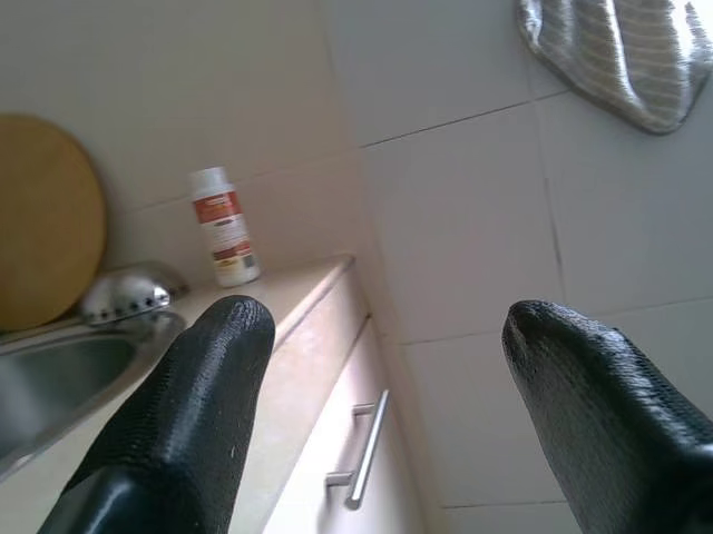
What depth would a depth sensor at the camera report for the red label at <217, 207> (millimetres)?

501

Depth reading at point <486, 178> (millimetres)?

503

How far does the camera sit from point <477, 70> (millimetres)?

478

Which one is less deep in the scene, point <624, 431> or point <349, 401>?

point <624, 431>

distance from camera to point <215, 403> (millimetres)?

67

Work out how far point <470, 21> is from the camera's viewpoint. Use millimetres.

468

